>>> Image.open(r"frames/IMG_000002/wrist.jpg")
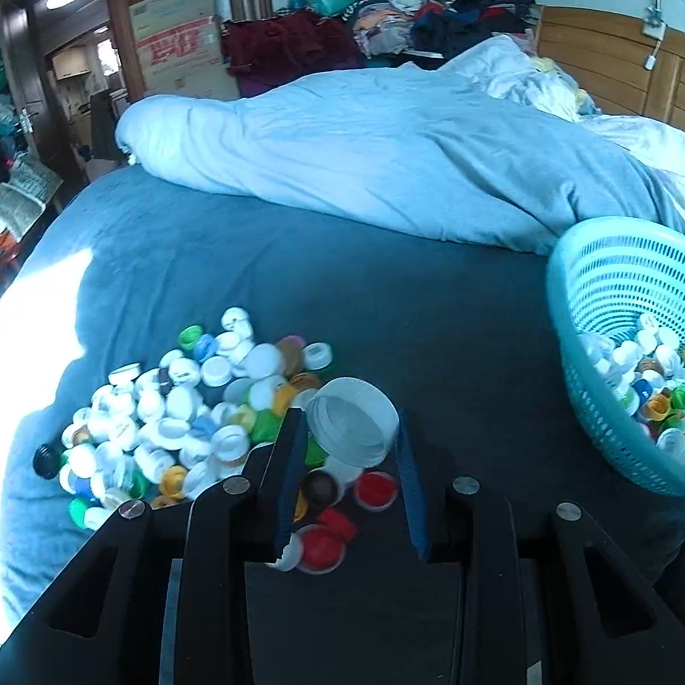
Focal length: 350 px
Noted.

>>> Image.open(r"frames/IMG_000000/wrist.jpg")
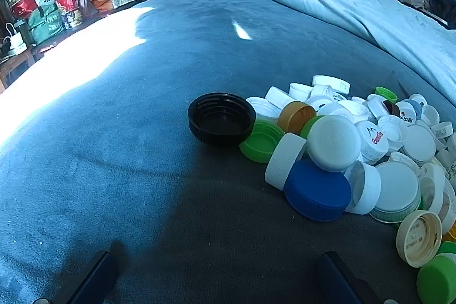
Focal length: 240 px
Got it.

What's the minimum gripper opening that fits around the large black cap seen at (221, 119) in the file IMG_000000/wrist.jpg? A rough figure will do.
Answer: about 0.04 m
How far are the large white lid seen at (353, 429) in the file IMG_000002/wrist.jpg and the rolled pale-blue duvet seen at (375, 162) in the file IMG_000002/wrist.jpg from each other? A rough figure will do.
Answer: about 0.59 m
